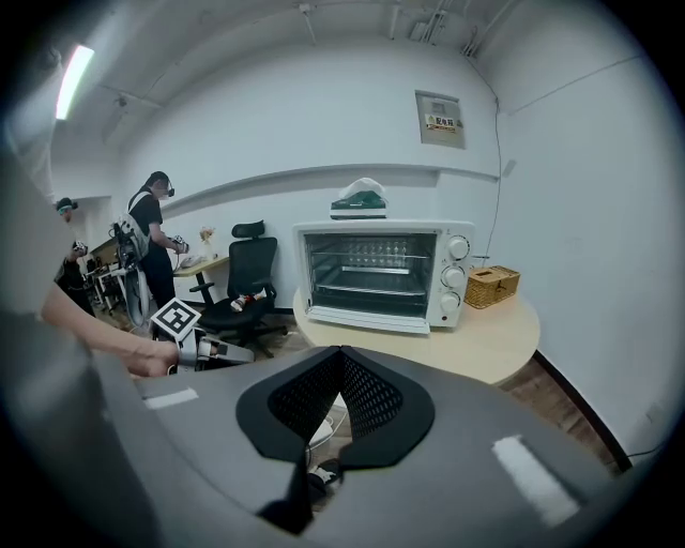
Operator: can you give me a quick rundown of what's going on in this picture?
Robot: it's a fisheye view of a white-walled room, with a countertop appliance, a tissue box and a wicker basket by the wall on the right. on the left there are people wearing caps, one with a backpack standing by a desk, and an arm reaching in with a gripper that has a square black and white marker on it. a black office chair sits in between.
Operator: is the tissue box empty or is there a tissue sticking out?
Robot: there's a white tissue sticking out of the top.
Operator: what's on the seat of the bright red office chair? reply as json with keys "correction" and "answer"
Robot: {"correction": "the office chair is black, not red", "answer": "a small red and white object"}
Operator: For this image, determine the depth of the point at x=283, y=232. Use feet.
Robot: approximately 4.8 feet
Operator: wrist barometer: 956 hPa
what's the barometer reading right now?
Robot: 956 hPa
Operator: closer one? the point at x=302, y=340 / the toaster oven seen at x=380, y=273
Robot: the toaster oven seen at x=380, y=273
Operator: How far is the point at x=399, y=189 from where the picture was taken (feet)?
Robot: approximately 4.2 feet
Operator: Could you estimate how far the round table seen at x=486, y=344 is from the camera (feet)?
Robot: approximately 1.0 feet
